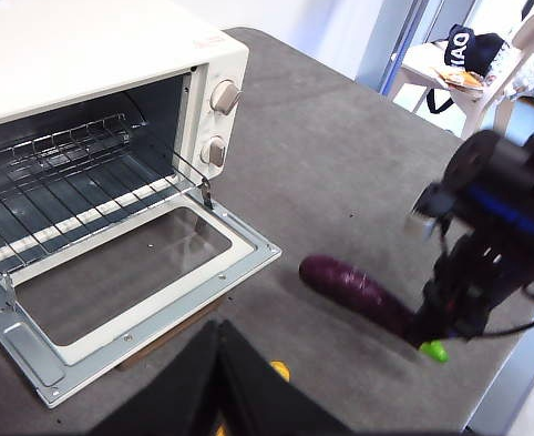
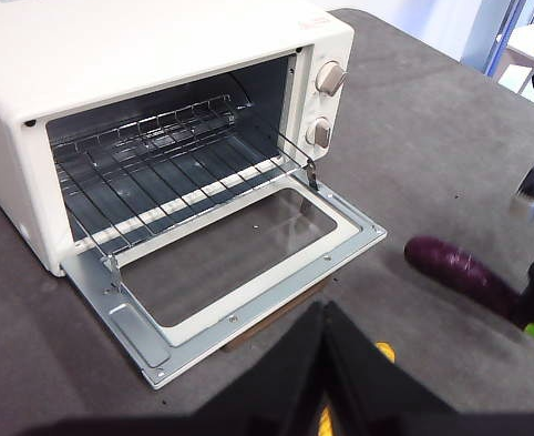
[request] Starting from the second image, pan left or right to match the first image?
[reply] right
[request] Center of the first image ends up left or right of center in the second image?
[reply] right
